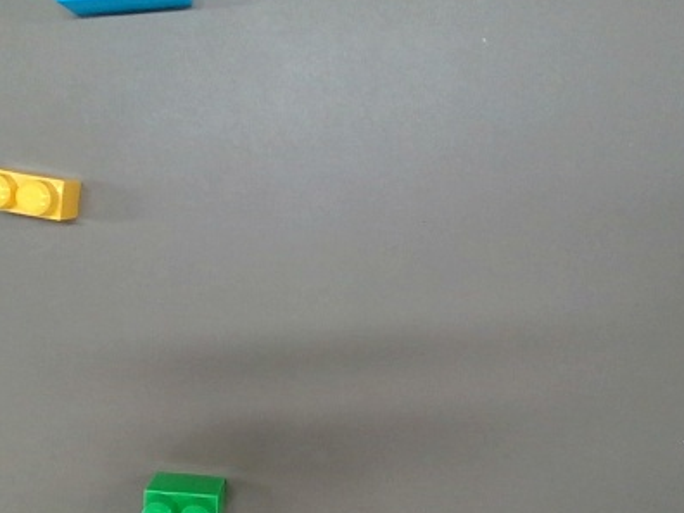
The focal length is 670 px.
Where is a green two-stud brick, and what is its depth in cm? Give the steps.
Position in the image: (189, 501)
Edge pixels: (143, 500), (224, 507)
Size in pixels = sqrt((224 - 143)^2 + (507 - 500)^2) = 81 px
Actual size: about 6.7 cm
Depth = focal length * actual size / size in pixels = 670 * 6.7 / 81 = 55.4 cm
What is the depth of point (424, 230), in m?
0.547
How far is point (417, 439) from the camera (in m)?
0.581
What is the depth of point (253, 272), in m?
0.557
